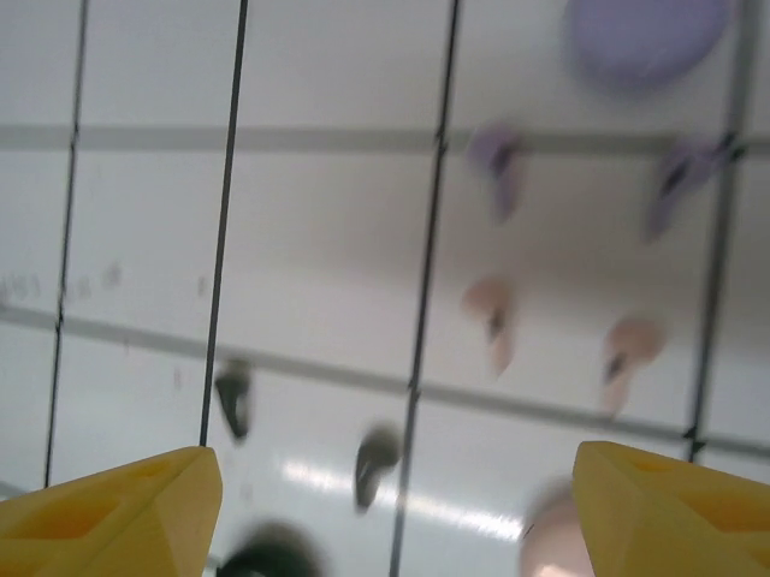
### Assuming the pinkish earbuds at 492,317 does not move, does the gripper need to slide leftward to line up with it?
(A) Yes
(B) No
B

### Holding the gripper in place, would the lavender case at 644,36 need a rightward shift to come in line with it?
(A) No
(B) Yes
A

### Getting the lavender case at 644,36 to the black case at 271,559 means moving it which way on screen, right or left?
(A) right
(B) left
B

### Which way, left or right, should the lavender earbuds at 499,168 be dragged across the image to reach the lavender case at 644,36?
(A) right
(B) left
A

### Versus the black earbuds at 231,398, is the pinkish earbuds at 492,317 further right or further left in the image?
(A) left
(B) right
B

